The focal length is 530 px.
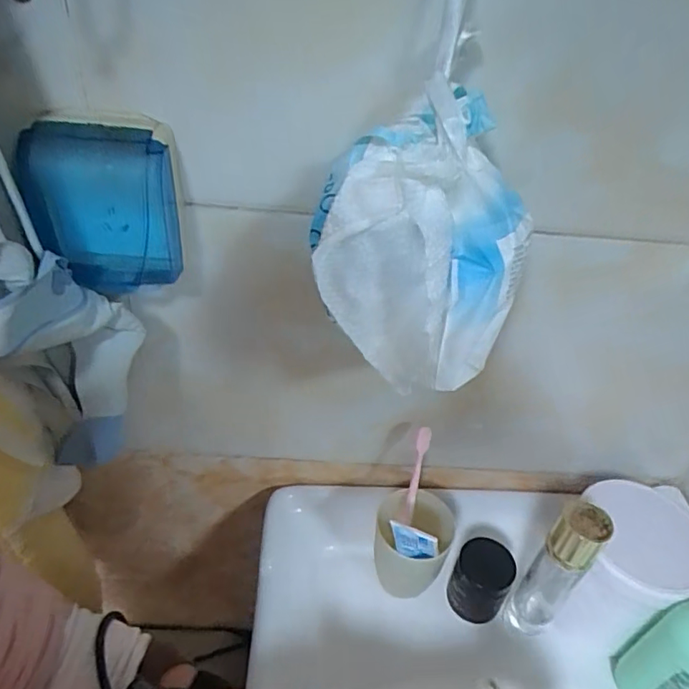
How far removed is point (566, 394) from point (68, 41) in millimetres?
504

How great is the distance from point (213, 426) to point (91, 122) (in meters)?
0.328

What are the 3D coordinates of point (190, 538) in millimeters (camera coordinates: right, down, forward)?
(-207, 260, 709)

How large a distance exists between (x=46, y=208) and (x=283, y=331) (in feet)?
0.678

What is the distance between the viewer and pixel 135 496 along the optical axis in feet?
2.117

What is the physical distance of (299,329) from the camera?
18.78 inches

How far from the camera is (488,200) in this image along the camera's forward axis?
1.062ft

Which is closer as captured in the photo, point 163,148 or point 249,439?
point 163,148

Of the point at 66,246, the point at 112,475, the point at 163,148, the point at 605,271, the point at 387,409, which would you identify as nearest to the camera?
the point at 163,148

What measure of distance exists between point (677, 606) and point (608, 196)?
0.342 m

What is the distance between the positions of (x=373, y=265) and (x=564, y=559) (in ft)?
1.030

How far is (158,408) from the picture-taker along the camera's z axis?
557 millimetres

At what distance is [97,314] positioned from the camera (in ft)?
1.331

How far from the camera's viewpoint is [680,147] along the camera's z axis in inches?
15.76

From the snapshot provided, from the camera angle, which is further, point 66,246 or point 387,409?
point 387,409

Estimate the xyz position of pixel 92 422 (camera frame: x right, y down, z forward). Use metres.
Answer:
(-0.213, 0.066, 0.446)

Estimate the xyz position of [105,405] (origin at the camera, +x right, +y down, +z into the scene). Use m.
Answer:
(-0.204, 0.052, 0.452)

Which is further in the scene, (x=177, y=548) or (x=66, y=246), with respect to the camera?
(x=177, y=548)

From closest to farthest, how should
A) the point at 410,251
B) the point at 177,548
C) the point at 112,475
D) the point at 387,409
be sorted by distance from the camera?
the point at 410,251, the point at 387,409, the point at 112,475, the point at 177,548

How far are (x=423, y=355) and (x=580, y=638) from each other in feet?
1.340

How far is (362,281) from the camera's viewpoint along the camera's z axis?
0.304 meters

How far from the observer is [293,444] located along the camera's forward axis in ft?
1.940

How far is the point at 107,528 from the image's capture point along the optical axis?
0.689 m
